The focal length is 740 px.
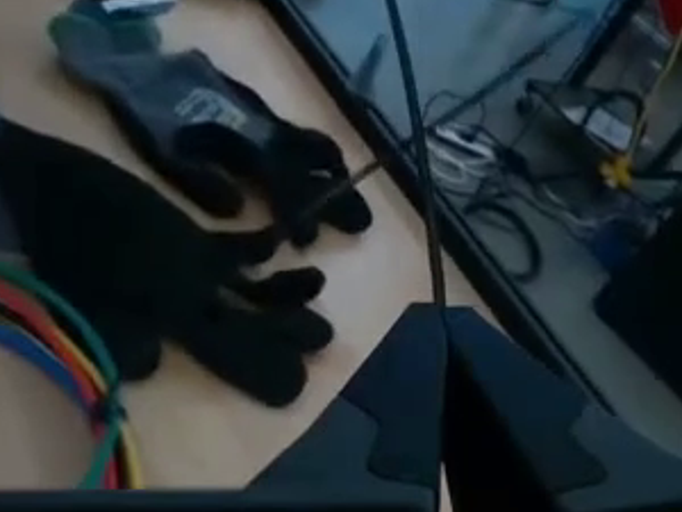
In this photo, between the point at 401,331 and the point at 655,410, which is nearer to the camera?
the point at 401,331

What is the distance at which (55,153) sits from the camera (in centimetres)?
33.0

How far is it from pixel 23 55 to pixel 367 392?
46.9 cm

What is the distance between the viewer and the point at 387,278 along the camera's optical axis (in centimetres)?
47.8

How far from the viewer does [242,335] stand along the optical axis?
14.82 inches

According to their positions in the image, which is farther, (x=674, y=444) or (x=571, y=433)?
(x=674, y=444)

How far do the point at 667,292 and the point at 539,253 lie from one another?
0.374m

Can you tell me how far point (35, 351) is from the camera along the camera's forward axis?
32.9 centimetres

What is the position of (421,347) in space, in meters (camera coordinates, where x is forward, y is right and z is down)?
(0.087, 0.010, 0.011)

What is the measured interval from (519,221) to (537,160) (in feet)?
1.499

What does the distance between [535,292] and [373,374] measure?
79.83 inches

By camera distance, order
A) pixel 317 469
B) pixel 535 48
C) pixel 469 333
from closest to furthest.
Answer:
pixel 317 469 → pixel 469 333 → pixel 535 48

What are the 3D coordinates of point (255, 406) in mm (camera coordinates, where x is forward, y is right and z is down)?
(365, -41, 72)

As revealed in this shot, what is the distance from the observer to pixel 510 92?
2930mm

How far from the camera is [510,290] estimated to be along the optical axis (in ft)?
1.618

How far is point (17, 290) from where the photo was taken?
34.5 cm

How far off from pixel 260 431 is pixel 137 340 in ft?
0.235

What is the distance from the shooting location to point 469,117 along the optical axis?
8.479 ft

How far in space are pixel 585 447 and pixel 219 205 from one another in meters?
0.394

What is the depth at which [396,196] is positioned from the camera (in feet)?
1.801

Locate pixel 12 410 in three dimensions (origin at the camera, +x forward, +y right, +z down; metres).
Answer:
(0.311, -0.134, 0.063)

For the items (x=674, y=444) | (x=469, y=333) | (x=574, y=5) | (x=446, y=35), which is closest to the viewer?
(x=469, y=333)

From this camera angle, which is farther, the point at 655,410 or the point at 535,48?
the point at 535,48
